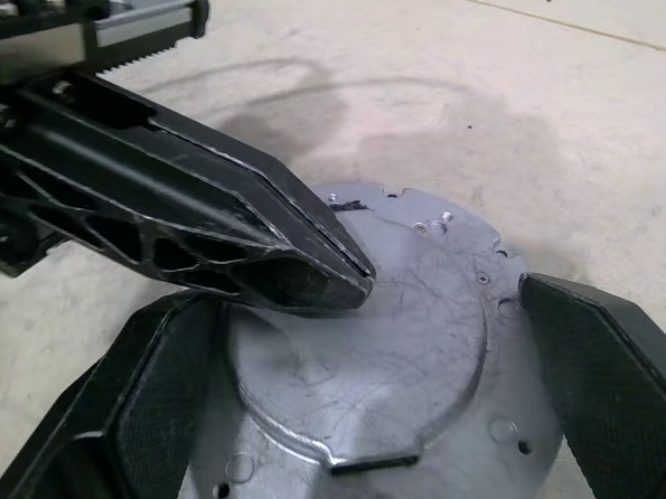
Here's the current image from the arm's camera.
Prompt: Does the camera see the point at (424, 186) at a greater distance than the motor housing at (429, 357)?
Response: yes

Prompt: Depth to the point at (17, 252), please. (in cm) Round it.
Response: ~9 cm

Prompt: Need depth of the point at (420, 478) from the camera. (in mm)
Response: ~76 mm

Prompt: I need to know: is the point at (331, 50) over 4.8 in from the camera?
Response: yes

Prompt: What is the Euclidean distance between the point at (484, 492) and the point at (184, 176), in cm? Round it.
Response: ~8 cm

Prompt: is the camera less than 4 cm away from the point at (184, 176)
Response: no

